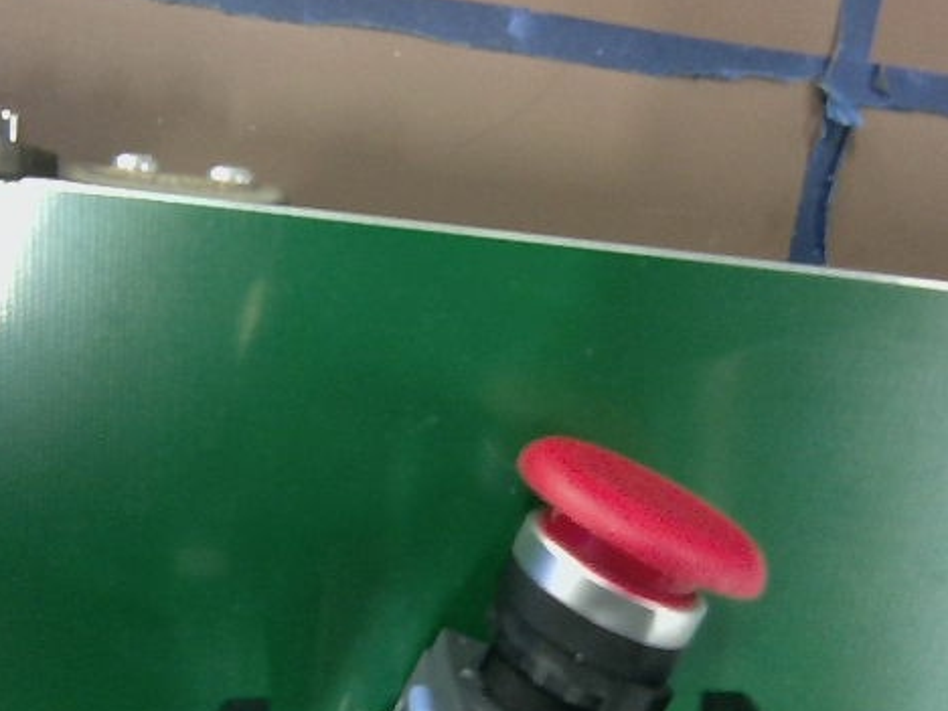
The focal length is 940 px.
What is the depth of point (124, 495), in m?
0.164
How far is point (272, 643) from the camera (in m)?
0.172
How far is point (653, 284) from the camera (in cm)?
16.4
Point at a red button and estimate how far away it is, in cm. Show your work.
Position in the image: (633, 527)
Edges: (521, 472), (760, 592)
Size in the image = √((760 − 521)² + (592 − 472)²) = 267 px
True size ≈ 4.5 cm
Distance from the camera = focal length × true size / size in the image = 940 × 4.5 / 267 = 15.8 cm
